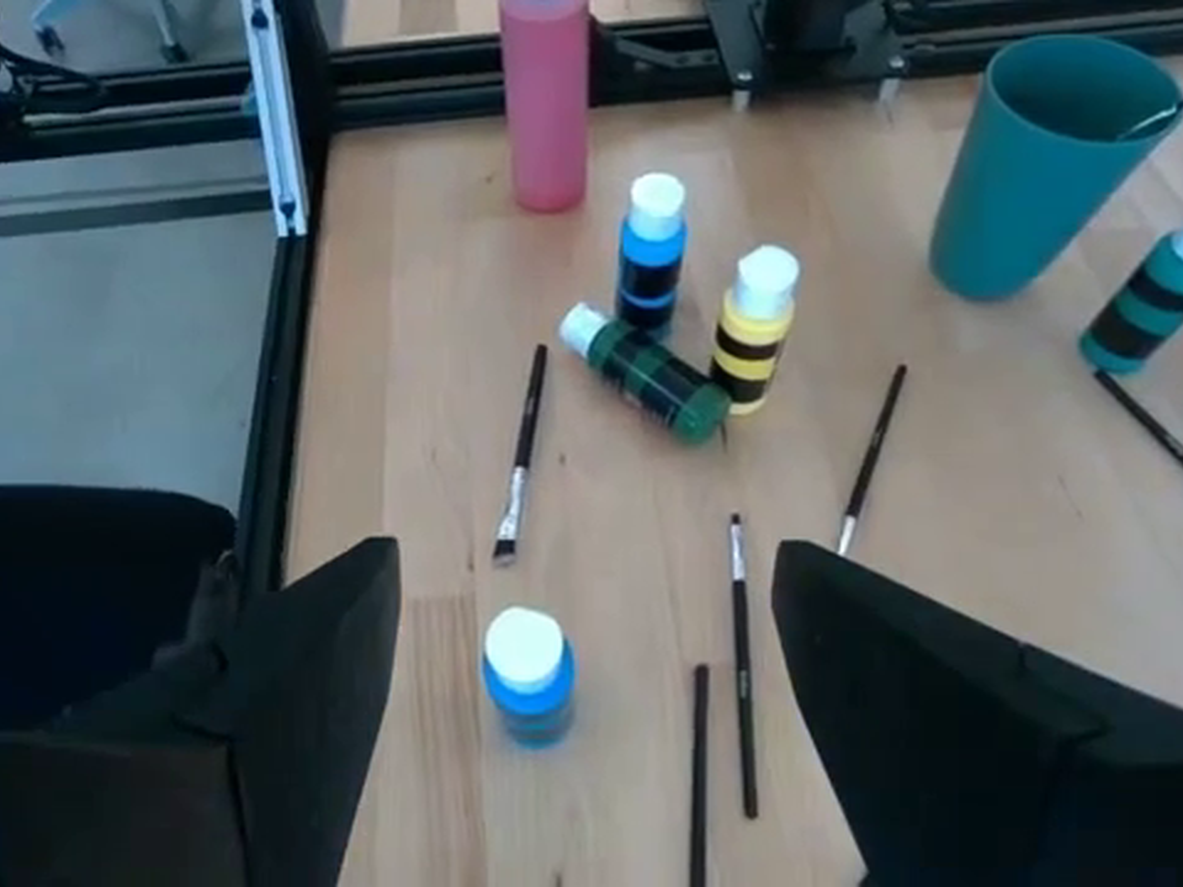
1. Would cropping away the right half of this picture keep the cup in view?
no
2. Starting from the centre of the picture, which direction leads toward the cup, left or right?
right
